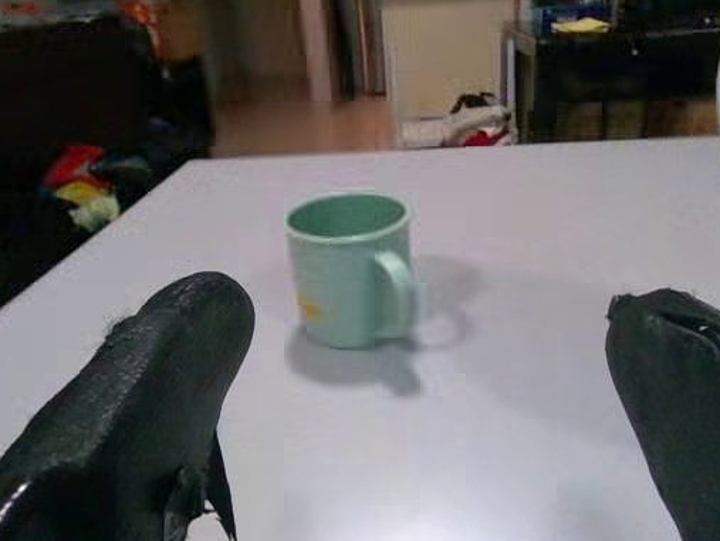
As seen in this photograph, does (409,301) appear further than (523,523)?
Yes

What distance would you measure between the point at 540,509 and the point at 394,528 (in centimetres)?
6.4

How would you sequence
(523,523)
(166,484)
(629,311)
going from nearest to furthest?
(166,484) → (629,311) → (523,523)

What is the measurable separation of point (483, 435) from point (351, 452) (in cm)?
6.8

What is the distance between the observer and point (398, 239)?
0.330 meters

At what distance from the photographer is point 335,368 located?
1.161 feet

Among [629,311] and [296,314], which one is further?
[296,314]

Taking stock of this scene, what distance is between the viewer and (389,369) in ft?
1.137

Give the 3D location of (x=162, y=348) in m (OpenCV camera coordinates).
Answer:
(-0.024, 0.010, 0.073)

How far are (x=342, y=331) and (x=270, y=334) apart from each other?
0.063m

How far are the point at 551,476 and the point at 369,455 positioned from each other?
0.088 metres

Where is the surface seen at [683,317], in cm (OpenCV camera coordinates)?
(4.6, 0.7, 8.1)

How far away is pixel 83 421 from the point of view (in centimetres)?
6.2

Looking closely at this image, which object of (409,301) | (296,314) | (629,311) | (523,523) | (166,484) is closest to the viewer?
(166,484)

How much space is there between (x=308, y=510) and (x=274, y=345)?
13.4 centimetres

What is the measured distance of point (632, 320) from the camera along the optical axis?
0.090 metres

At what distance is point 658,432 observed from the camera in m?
0.084

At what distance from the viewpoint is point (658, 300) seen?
3.43 inches

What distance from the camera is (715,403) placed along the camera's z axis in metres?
0.071

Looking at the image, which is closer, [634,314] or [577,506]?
[634,314]

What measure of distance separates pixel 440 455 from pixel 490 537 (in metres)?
0.051

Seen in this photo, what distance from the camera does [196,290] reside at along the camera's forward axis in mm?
89

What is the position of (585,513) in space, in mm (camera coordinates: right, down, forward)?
(96, 104, 245)
